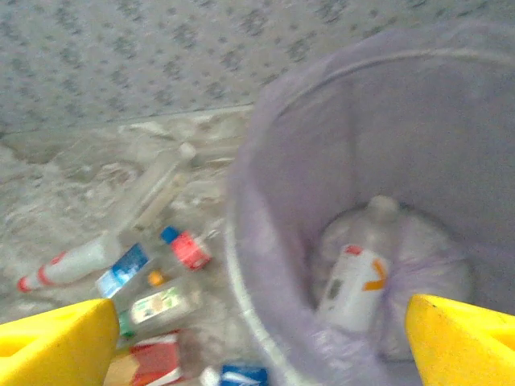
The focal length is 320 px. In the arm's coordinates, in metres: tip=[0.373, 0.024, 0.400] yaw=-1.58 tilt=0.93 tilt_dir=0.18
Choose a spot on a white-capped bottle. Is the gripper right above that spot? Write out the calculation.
White-capped bottle: at (356, 285)
Spot straight below the gripper: (310, 332)
Error right in the image ≈ 0.039 m
Error up in the image ≈ 0.059 m
Image right, in the arm's axes = (cos(yaw), sin(yaw)) = (cos(-1.58), sin(-1.58)) = (-0.009, -1.000)
Image up, in the arm's axes = (-sin(yaw), cos(yaw)) = (1.000, -0.009)
Move = error right × image right + error up × image up = 0.039 × (-0.009, -1.000) + 0.059 × (1.000, -0.009) = (0.059, -0.040) m
Target = tip + move = (0.373, 0.024) + (0.059, -0.040) = (0.432, -0.016) m
Distance to move = √(0.059² + (-0.040)²) = 0.071 m
Lined up (within 0.02 m)? 0.071 ≥ 0.02, so no
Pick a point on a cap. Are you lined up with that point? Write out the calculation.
Cap: at (170, 233)
Spot straight below the gripper: (310, 332)
Error right in the image ≈ -0.238 m
Error up in the image ≈ 0.165 m
Image right, in the arm's axes = (cos(yaw), sin(yaw)) = (cos(-1.58), sin(-1.58)) = (-0.009, -1.000)
Image up, in the arm's axes = (-sin(yaw), cos(yaw)) = (1.000, -0.009)
Move = error right × image right + error up × image up = -0.238 × (-0.009, -1.000) + 0.165 × (1.000, -0.009) = (0.167, 0.237) m
Target = tip + move = (0.373, 0.024) + (0.167, 0.237) = (0.540, 0.261) m
Distance to move = √(0.167² + 0.237²) = 0.290 m
Lined up (within 0.02 m)? 0.290 ≥ 0.02, so no
